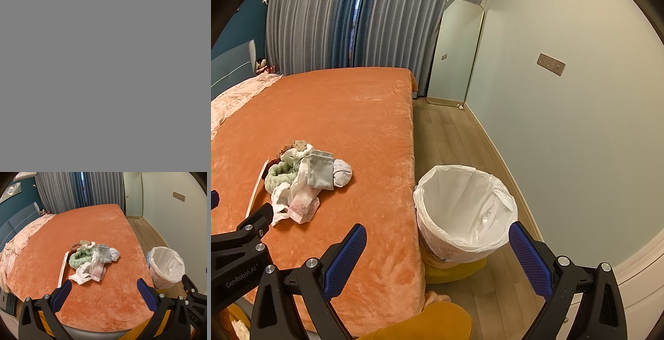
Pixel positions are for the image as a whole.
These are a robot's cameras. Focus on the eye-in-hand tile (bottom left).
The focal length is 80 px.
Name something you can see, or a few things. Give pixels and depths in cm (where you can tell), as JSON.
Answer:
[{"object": "rolled pale sock", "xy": [114, 254], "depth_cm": 40.1}, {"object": "clear plastic bag", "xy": [97, 272]}, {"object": "grey pouch", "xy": [104, 254], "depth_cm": 39.3}, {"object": "orange bed cover", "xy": [98, 226], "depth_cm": 69.9}, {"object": "green braided headband", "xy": [77, 260], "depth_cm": 37.0}, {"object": "pink quilt", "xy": [16, 247]}]

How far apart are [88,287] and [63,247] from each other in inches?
15.29

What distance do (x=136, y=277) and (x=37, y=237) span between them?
123.6 cm

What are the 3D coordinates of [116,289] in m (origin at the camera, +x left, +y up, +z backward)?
(-0.053, -0.142, -0.315)

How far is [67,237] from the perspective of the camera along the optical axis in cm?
64.6

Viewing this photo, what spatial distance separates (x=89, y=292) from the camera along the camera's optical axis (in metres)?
0.32

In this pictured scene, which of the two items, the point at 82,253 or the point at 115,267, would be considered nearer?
the point at 115,267

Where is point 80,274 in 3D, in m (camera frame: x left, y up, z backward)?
(0.106, -0.085, -0.340)

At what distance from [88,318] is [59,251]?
491 millimetres

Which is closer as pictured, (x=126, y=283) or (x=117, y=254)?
(x=126, y=283)

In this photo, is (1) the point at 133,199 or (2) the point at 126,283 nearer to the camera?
(2) the point at 126,283

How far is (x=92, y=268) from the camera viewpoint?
1.121 ft

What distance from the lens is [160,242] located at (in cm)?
117.6

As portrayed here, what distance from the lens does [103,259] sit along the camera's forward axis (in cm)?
37.9

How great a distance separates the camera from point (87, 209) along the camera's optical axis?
47.81 inches

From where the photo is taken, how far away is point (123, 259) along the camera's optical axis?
1.368ft

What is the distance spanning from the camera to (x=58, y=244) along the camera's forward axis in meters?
0.60

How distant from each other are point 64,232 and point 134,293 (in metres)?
0.79
